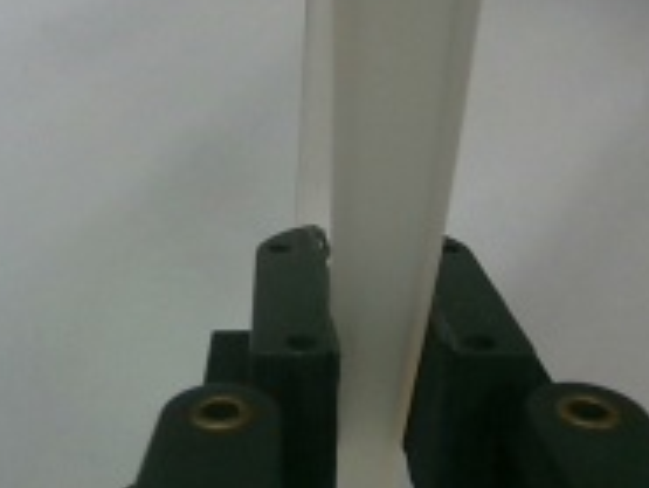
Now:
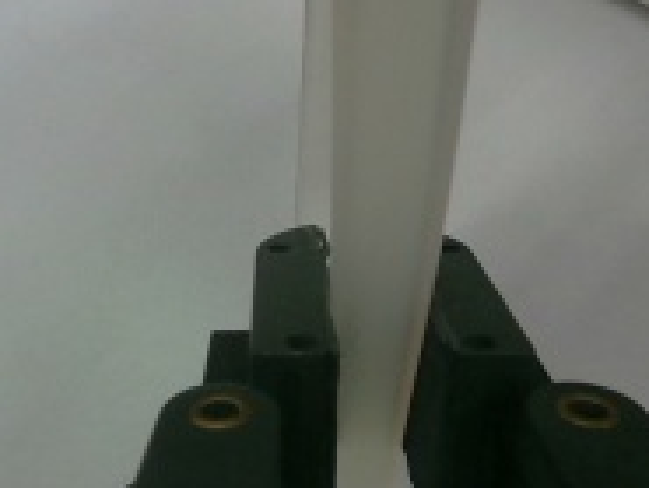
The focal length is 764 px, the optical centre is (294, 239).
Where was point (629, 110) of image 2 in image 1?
[621, 58]
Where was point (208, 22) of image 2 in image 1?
[219, 6]
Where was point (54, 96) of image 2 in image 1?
[83, 83]
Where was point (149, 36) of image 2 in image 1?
[165, 23]
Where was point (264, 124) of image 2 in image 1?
[287, 94]
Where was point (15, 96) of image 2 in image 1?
[46, 85]
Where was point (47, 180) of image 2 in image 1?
[88, 159]
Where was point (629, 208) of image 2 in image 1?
[633, 144]
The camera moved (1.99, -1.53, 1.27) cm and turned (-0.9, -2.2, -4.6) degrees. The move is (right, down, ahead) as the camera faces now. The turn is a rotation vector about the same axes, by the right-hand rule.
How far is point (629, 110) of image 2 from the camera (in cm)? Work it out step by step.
Same point in image 1: (621, 58)
Lens distortion: small
Without the rotation = (621, 58) rotated by (0.9, 2.2, 4.6) degrees = (672, 71)
Shift in x = 672 − 629 = 43 px
Pixels from centre = 672 − 294 = 378 px
Depth = (focal length × move right − pixels from centre × move ahead) / shift = (764 × 1.99 − 378 × 1.27) / 43 = (1520.36 − 480.06) / 43 = 1040.3 / 43 = 24.2 cm
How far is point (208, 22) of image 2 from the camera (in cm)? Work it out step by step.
Same point in image 1: (219, 6)
Lens distortion: small
Without the rotation = (219, 6) rotated by (0.9, 2.2, 4.6) degrees = (268, -11)
Shift in x = 268 − 208 = 60 px
Pixels from centre = 268 − 294 = -26 px
Depth = (focal length × move right − pixels from centre × move ahead) / shift = (764 × 1.99 − (-26) × 1.27) / 60 = (1520.36 − (-33.02)) / 60 = 1553.38 / 60 = 25.9 cm
